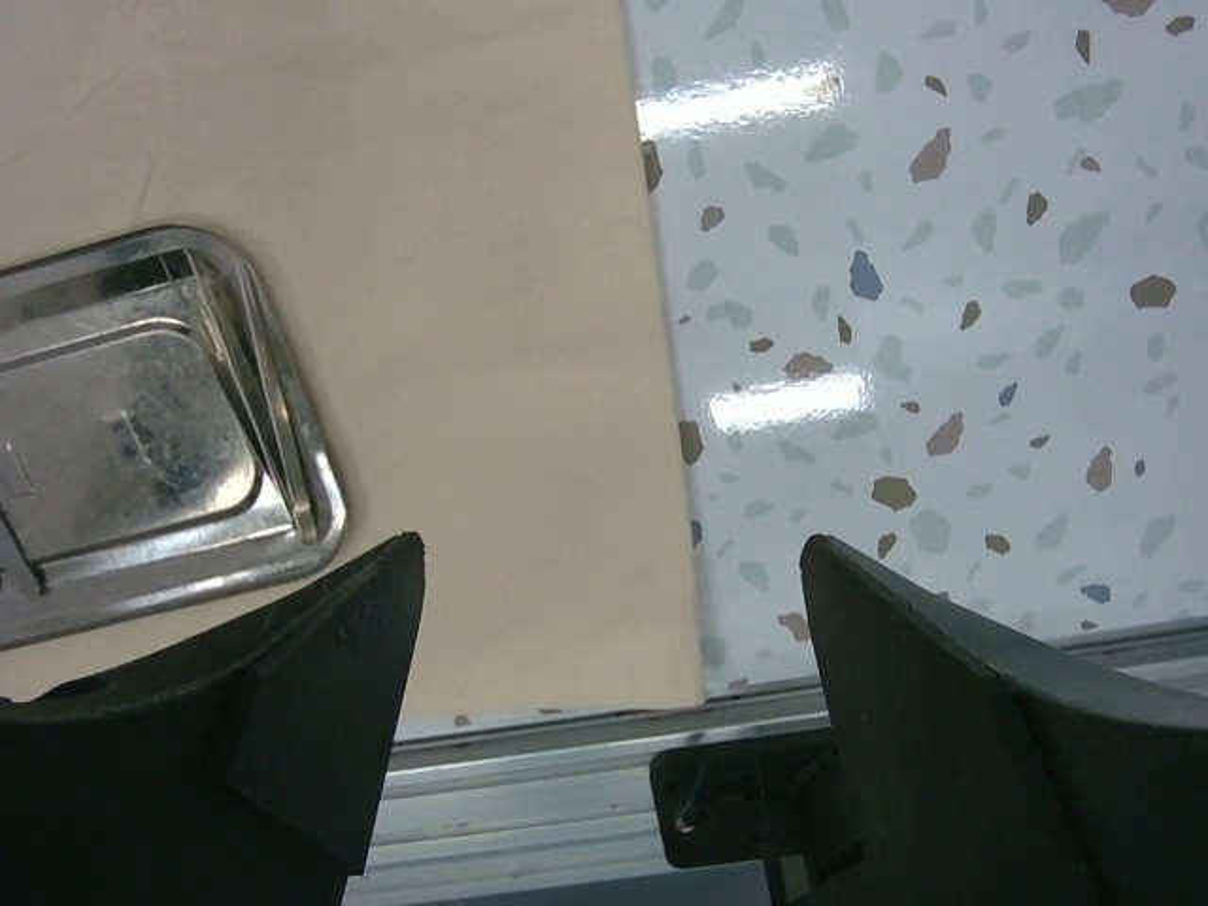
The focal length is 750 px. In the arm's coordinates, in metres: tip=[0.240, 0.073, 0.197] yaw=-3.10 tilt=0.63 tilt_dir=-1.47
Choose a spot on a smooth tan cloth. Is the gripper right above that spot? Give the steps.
Smooth tan cloth: pixel (421, 165)
Spot straight below the gripper: (632, 401)
Offset right in the picture ≈ -0.087 m
Offset up in the picture ≈ 0.098 m
Picture right, in the arm's axes = (cos(yaw), sin(yaw)) = (cos(-3.10), sin(-3.10)) = (-0.999, -0.042)
Picture up, in the arm's axes = (-sin(yaw), cos(yaw)) = (0.042, -0.999)
Move = offset right × picture right + offset up × picture up = -0.087 × (-0.999, -0.042) + 0.098 × (0.042, -0.999) = (0.091, -0.094) m
New position = tip + move = (0.240, 0.073) + (0.091, -0.094) = (0.331, -0.021) m
Distance to move = √(0.091² + (-0.094)²) = 0.131 m
Lined up (within 0.02 m)? 0.131 ≥ 0.02, so no
